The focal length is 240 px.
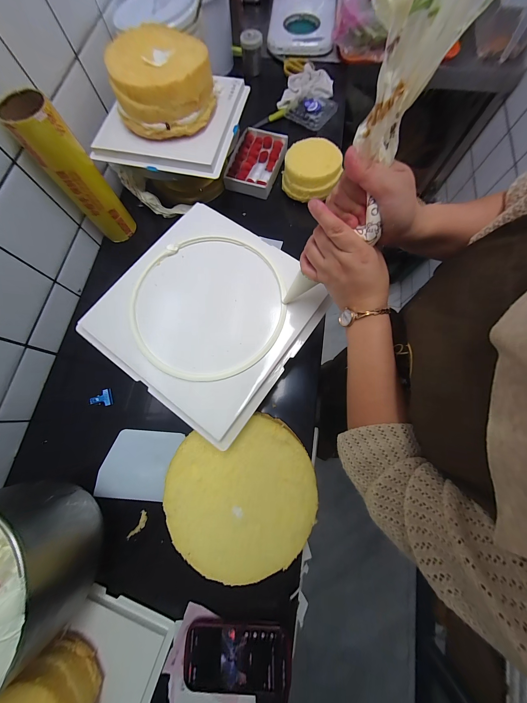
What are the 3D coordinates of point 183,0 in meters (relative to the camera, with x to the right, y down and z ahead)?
(-0.193, -0.843, 0.553)

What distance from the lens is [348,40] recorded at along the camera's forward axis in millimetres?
752

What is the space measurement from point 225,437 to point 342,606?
113.3 cm

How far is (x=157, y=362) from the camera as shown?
369mm

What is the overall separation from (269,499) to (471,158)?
141.9 cm

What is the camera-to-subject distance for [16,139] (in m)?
0.397

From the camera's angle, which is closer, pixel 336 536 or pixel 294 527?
pixel 294 527

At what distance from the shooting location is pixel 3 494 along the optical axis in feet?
1.120

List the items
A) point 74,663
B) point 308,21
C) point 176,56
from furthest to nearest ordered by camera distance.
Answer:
point 308,21 → point 176,56 → point 74,663

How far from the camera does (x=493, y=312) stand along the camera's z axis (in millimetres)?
192

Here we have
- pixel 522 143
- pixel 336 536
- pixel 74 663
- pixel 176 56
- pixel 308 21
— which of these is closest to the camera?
pixel 74 663

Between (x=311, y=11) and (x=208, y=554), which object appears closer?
(x=208, y=554)

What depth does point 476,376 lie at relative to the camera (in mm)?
194

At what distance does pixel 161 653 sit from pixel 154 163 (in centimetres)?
90.0

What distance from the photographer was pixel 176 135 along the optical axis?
0.481 meters

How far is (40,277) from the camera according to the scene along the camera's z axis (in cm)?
50.1

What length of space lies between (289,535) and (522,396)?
35.9cm

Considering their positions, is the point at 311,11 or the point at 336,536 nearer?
the point at 311,11

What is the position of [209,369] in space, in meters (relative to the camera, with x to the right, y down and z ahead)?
(-0.084, 0.028, 0.368)

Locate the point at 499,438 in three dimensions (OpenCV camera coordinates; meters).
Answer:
(0.148, 0.055, 0.150)

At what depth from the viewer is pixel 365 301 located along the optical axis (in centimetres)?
27.4

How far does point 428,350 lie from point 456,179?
127.5 centimetres

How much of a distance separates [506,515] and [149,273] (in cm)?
49.4
